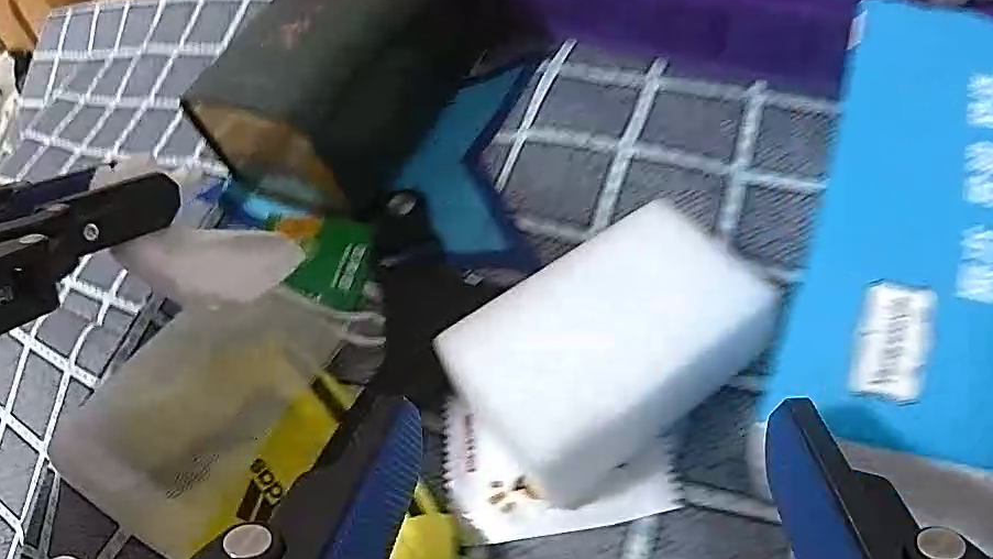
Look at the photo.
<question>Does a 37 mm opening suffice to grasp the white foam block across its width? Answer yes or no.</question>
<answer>No</answer>
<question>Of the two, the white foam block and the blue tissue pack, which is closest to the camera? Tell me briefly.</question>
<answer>the blue tissue pack</answer>
